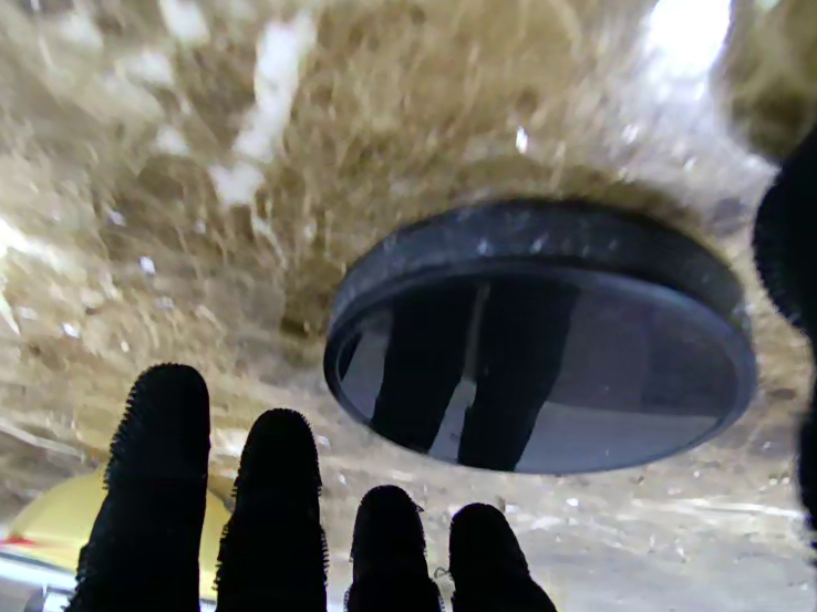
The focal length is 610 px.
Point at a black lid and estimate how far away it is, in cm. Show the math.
Location: (539, 333)
Edge pixels: (327, 336), (751, 336)
Apparent span = 751 - 327 = 424 px
Physical span ≈ 7.9 cm
Distance = focal length × physical span / apparent span = 610 × 7.9 / 424 = 11.4 cm
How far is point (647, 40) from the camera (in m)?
0.08
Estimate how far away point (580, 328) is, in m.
0.11
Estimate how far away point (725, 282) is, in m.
0.10
